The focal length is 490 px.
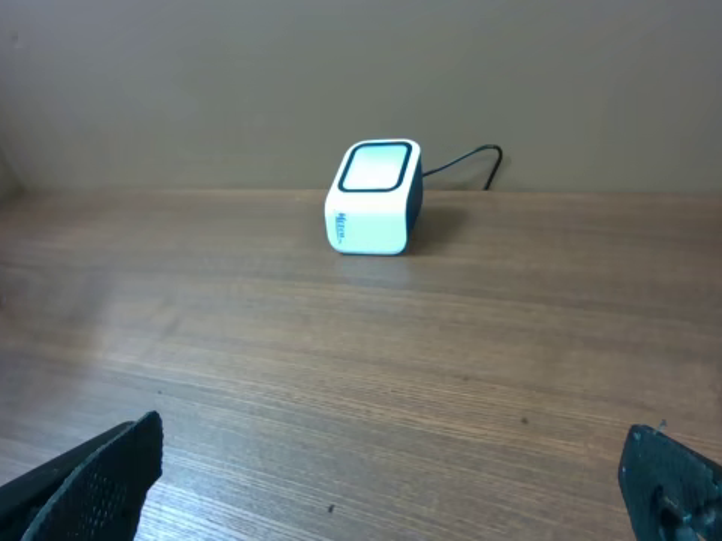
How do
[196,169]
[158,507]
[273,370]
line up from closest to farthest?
[158,507] < [273,370] < [196,169]

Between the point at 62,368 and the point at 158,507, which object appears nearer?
the point at 158,507

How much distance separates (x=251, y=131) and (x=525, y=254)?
43.3cm

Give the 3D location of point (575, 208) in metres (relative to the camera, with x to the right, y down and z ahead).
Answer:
(0.242, -0.070, 0.536)

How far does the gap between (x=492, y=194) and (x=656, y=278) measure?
0.238 meters

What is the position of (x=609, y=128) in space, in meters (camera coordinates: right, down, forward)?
(0.277, -0.158, 0.525)

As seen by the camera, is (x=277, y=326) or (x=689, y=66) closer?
(x=277, y=326)

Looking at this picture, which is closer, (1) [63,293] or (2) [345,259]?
(2) [345,259]

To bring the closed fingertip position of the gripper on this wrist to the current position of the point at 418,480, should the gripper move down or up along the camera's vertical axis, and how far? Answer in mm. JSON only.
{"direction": "down", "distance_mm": 88}

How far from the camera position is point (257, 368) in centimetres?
39.4

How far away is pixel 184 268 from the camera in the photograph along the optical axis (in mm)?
568

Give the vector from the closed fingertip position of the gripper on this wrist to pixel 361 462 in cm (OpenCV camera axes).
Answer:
(-0.4, 8.4, 20.7)

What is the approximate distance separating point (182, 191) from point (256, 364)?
0.491 meters

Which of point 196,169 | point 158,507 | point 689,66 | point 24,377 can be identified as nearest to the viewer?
point 158,507

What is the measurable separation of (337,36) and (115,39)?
0.346 m

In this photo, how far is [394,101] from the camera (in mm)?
601

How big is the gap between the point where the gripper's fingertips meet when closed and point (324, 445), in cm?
23.8

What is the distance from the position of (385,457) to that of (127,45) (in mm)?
684

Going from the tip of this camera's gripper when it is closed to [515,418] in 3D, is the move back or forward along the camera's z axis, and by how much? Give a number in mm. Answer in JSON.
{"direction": "forward", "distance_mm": 215}

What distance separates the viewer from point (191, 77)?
692 mm

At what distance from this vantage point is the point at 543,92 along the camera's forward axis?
0.531 m

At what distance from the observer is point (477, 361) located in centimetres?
35.8

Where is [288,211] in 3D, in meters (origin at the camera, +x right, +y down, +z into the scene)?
(-0.097, -0.080, 0.662)

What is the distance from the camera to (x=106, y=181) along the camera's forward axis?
87.0 centimetres

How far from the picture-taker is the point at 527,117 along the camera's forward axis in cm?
55.3

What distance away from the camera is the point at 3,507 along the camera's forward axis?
6.4cm

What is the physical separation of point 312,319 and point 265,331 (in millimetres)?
42
